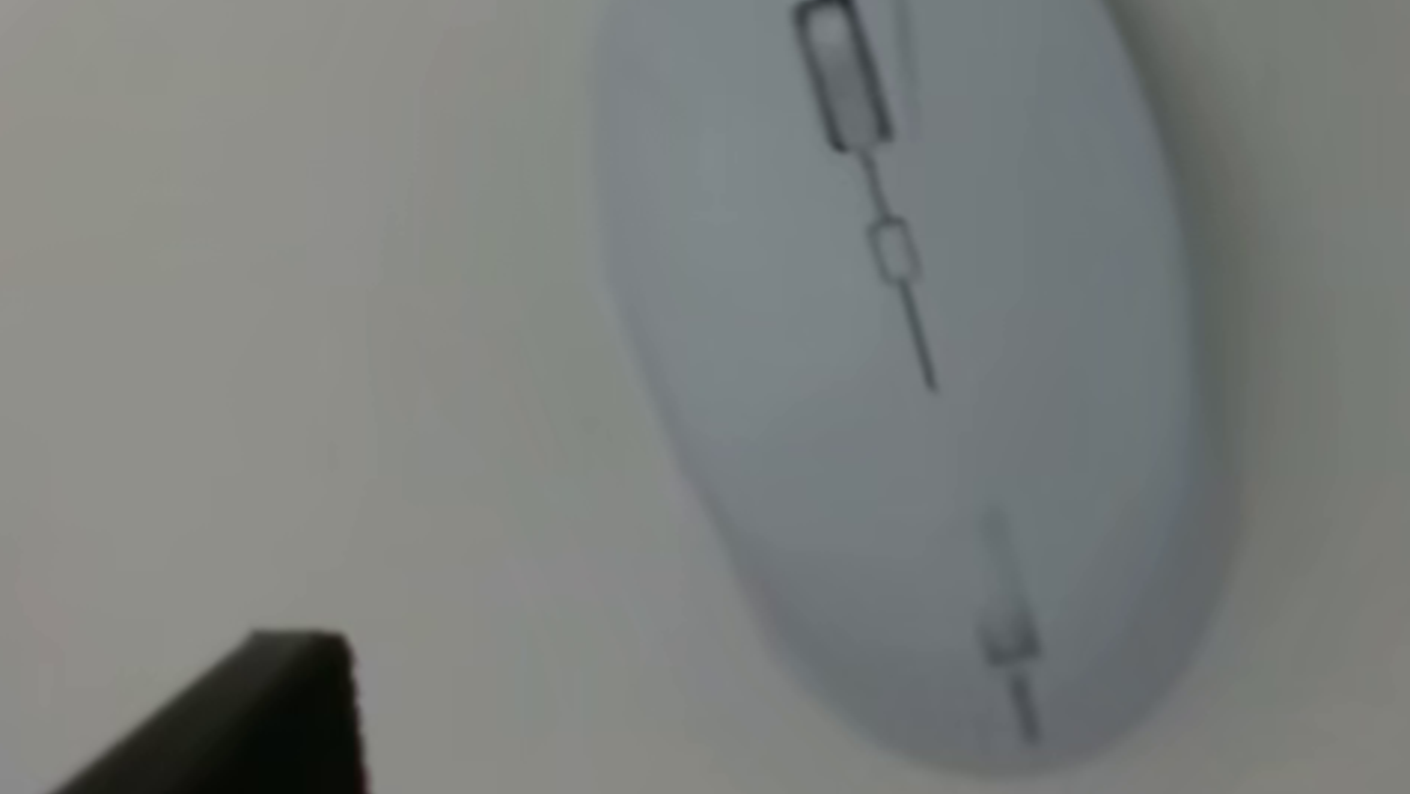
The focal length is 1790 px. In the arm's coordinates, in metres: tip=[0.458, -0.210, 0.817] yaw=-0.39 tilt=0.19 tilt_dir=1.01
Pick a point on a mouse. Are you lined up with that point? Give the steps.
Mouse: at (896, 310)
Going straight down, the gripper lands at: (893, 409)
Gap right in the picture ≈ 0.000 m
Gap up in the picture ≈ 0.010 m
Picture right, in the arm's axes = (cos(yaw), sin(yaw)) = (cos(-0.39), sin(-0.39)) = (0.925, -0.380)
Picture up, in the arm's axes = (-sin(yaw), cos(yaw)) = (0.380, 0.925)
Move = gap right * picture right + gap up * picture up = 0.000 * (0.925, -0.380) + 0.010 * (0.380, 0.925) = (0.004, 0.009) m
New position = tip + move = (0.458, -0.210) + (0.004, 0.009) = (0.462, -0.201) m
Distance to move = sqrt(0.004^2 + 0.009^2) = 0.010 m
Lined up (within 0.02 m)? 0.010 < 0.02, so yes
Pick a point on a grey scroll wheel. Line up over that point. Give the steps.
Grey scroll wheel: at (834, 78)
Going straight down, the gripper lands at: (893, 409)
Gap right in the picture ≈ -0.006 m
Gap up in the picture ≈ 0.034 m
Picture right, in the arm's axes = (cos(yaw), sin(yaw)) = (cos(-0.39), sin(-0.39)) = (0.925, -0.380)
Picture up, in the arm's axes = (-sin(yaw), cos(yaw)) = (0.380, 0.925)
Move = gap right * picture right + gap up * picture up = -0.006 * (0.925, -0.380) + 0.034 * (0.380, 0.925) = (0.007, 0.034) m
New position = tip + move = (0.458, -0.210) + (0.007, 0.034) = (0.465, -0.176) m
Distance to move = sqrt(0.007^2 + 0.034^2) = 0.035 m
Already lined up (within 0.02 m)? 0.035 >= 0.02, so no
